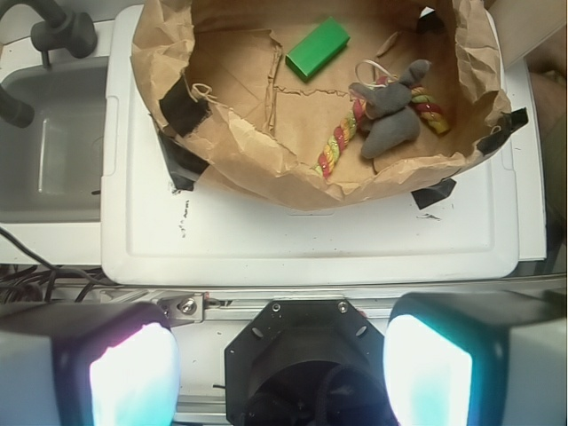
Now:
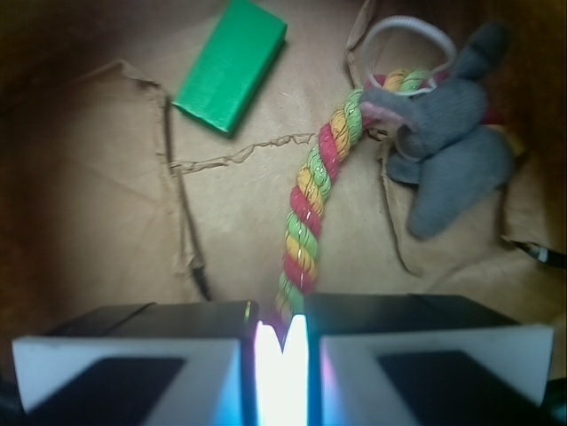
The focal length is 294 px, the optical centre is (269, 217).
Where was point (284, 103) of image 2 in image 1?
[337, 74]
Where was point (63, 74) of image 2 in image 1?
[233, 26]
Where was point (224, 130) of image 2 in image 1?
[306, 76]
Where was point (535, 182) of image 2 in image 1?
[449, 141]
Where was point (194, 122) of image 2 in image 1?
[291, 69]
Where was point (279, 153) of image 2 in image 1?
[327, 97]
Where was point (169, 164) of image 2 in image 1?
[273, 84]
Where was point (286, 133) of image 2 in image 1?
[333, 88]
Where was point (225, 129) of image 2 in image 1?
[306, 76]
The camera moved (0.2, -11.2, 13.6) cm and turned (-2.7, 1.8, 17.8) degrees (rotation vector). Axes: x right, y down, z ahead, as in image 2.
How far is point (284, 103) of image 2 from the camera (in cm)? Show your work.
Same point in image 1: (337, 74)
Lens distortion: small
With the camera's turn undone = (337, 74) rotated by (2.7, -1.8, -17.8) degrees = (279, 44)
Disparity in y = 44 − 103 = -59 px
Pixels from centre = 44 − 217 = -173 px
Depth = (focal length × move down − pixels from centre × move ahead) / disparity = (294 × (-11.2) − (-173) × 13.6) / (-59) = (-3292.8 − (-2352.8)) / (-59) = -940 / (-59) = 15.9 cm
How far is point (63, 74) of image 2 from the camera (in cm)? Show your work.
Same point in image 1: (233, 26)
Lens distortion: too large to triangulate
Depth by eye ≈ 14.4 cm
